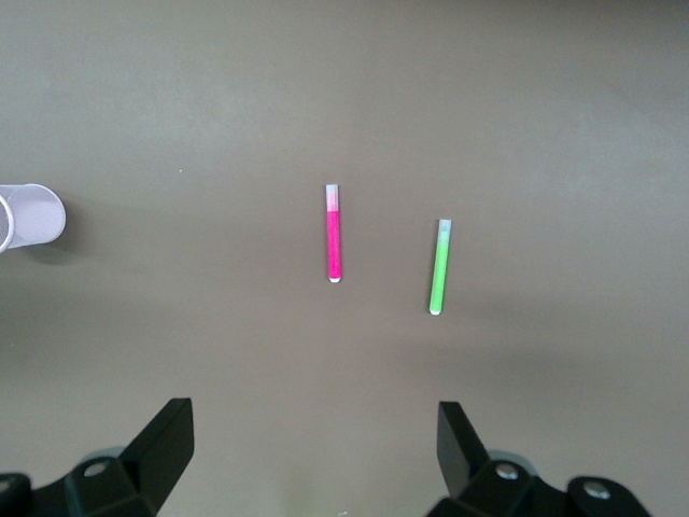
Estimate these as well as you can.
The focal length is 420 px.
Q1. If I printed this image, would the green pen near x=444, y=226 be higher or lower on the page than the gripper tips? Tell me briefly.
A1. The green pen near x=444, y=226 is higher in the image.

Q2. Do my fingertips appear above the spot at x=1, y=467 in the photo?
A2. Yes.

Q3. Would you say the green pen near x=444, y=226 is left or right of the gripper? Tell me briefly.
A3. I'm going with right.

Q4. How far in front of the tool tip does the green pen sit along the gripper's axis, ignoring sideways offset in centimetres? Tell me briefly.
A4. The green pen: 40.2 cm.

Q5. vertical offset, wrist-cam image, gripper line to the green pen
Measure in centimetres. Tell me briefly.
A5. A correction of 5.8 cm up.

